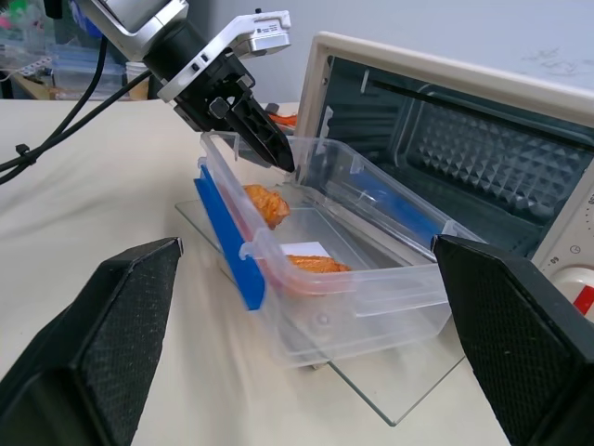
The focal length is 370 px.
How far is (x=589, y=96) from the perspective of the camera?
0.754 ft

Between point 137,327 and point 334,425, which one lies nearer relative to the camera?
point 137,327

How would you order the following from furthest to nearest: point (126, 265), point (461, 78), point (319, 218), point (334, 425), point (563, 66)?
point (563, 66), point (319, 218), point (461, 78), point (334, 425), point (126, 265)

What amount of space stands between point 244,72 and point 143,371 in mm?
248

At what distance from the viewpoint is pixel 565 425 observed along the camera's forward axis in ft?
0.187

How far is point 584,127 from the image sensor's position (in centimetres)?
24.1

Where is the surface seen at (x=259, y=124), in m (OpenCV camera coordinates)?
(-0.025, -0.078, 0.294)

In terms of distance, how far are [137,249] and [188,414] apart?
0.486 feet

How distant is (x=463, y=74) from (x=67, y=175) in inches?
15.70

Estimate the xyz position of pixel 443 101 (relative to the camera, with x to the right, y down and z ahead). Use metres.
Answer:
(0.143, -0.113, 0.343)

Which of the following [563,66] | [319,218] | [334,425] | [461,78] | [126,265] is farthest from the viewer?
[563,66]

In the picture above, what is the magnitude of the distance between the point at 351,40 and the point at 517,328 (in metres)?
0.322

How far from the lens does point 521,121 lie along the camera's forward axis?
11.18 inches

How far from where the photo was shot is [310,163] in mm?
390

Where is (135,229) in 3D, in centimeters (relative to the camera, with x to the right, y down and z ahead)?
(-14.0, 0.8, 33.0)

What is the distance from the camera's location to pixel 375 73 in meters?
0.371

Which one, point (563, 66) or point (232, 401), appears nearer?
point (232, 401)

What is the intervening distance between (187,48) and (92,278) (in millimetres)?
241

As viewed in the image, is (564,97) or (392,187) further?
(392,187)

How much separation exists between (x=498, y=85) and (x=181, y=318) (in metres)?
0.284

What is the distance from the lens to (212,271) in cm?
29.6

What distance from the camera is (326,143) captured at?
0.382 metres

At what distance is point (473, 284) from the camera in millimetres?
80
